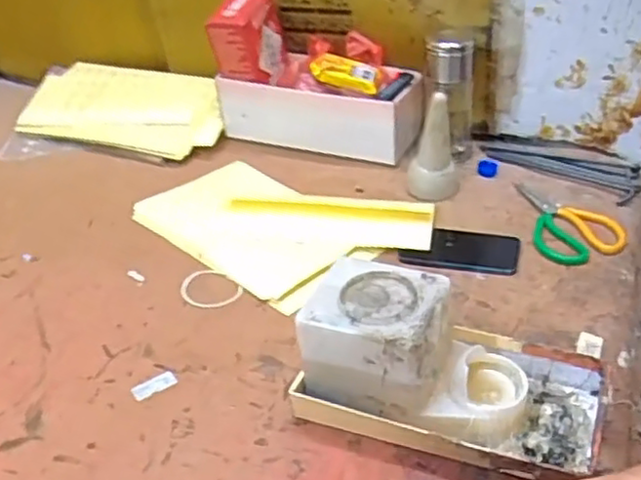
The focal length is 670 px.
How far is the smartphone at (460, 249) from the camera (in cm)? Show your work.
Edges: (398, 251), (517, 263)
Real size across the line of sight: about 15.0 cm
Size in the image = sqrt((517 - 398)^2 + (263 - 251)^2) = 120 px
Distance from the camera = focal length * real size / size in the image = 670 * 15.0 / 120 = 83.8 cm
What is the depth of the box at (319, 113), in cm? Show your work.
Edges: (223, 121), (423, 116)
Real size across the line of sight: about 30.1 cm
Size in the image = sqrt((423 - 223)^2 + (121 - 116)^2) = 200 px
Distance from the camera = focal length * real size / size in the image = 670 * 30.1 / 200 = 100.8 cm
